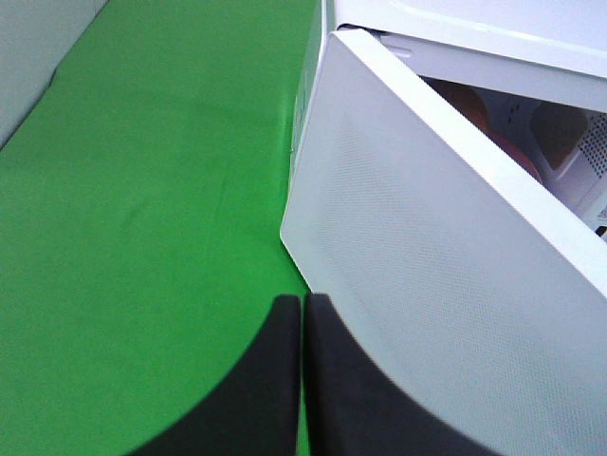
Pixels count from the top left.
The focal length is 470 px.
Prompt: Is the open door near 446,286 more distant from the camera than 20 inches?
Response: no

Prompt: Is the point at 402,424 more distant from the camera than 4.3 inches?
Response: no

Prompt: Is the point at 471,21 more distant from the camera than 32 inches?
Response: no

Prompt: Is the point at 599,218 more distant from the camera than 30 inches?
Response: no

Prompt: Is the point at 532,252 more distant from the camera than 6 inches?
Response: yes

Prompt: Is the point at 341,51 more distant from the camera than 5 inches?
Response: yes

